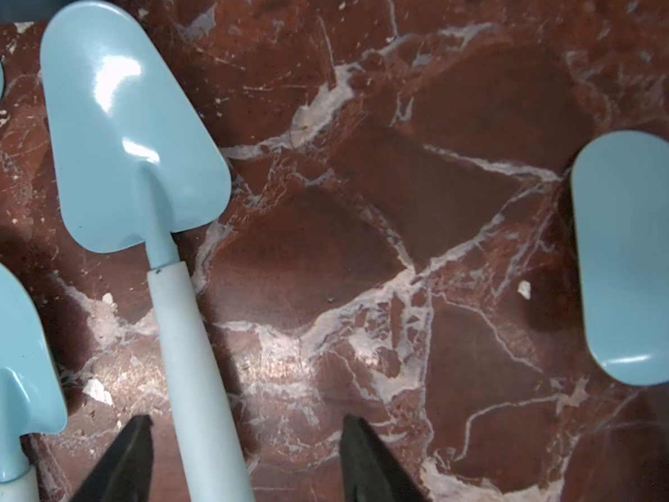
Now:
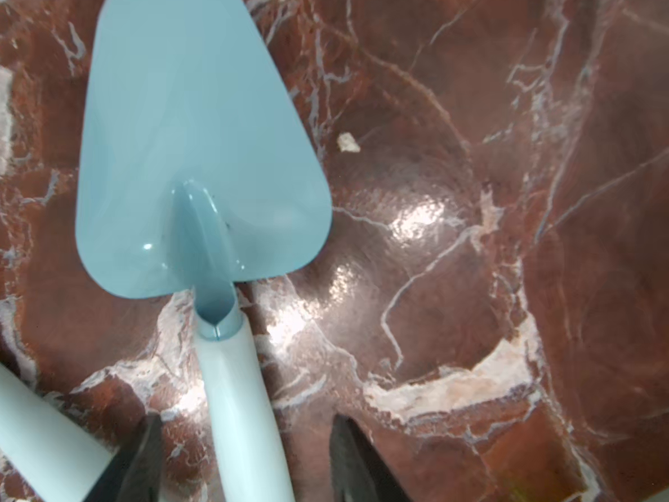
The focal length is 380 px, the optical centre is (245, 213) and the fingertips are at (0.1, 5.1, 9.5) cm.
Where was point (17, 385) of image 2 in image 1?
[194, 293]
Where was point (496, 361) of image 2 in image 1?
[522, 499]
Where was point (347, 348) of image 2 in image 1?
[433, 423]
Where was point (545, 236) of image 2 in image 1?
[602, 431]
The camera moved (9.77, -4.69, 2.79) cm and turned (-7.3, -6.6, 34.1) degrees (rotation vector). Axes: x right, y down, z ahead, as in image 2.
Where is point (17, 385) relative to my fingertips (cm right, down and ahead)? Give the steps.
In image 1: (194, 293)
Lens distortion: small
Without the rotation = (194, 293) rotated by (7.3, 6.6, -34.1) degrees = (275, 248)
Disparity in x = 275 − 17 = 258 px
Pixels from centre = 275 − 245 = 30 px
Depth = (focal length × move right − pixels from centre × move ahead) / disparity = (380 × 9.77 − 30 × 2.79) / 258 = (3712.6 − 83.7) / 258 = 3628.9 / 258 = 14.1 cm
Right of the camera ≈ -8.5 cm
Down from the camera ≈ 5.9 cm
Offset = (right, down, depth) − fingertips = (-8.5, 5.9, 14.1) − (0.1, 5.1, 9.5) = (-8.6, 0.8, 4.6) cm
Would closing now pinch that exact spot? no
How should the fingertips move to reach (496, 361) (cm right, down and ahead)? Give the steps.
In image 1: (522, 499)
Lens distortion: small
Without the rotation = (522, 499) rotated by (7.3, 6.6, -34.1) degrees = (686, 239)
Disparity in x = 686 − 496 = 190 px
Pixels from centre = 686 − 245 = 441 px
Depth = (focal length × move right − pixels from centre × move ahead) / disparity = (380 × 9.77 − 441 × 2.79) / 190 = (3712.6 − 1230.39) / 190 = 2482.21 / 190 = 13.1 cm
Right of the camera ≈ 8.7 cm
Down from the camera ≈ 4.8 cm
Offset = (right, down, depth) − fingertips = (8.7, 4.8, 13.1) − (0.1, 5.1, 9.5) = (8.6, -0.3, 3.6) cm
Would closing now pinch that exact spot? no
